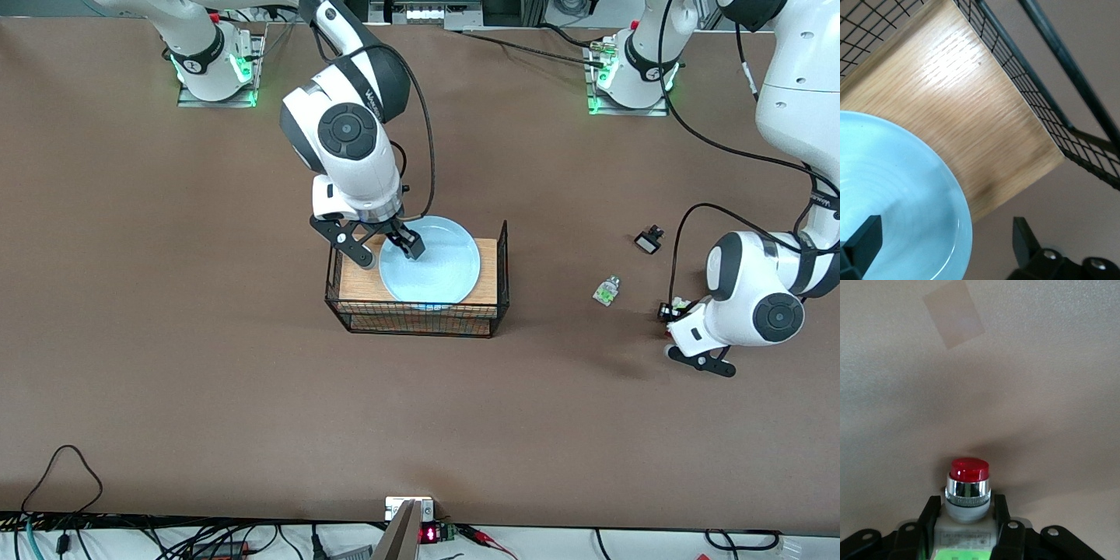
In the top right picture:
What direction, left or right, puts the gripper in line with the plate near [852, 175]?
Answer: Left, as far as I can tell.
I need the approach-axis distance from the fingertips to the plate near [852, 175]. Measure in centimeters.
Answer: About 1.4 cm.
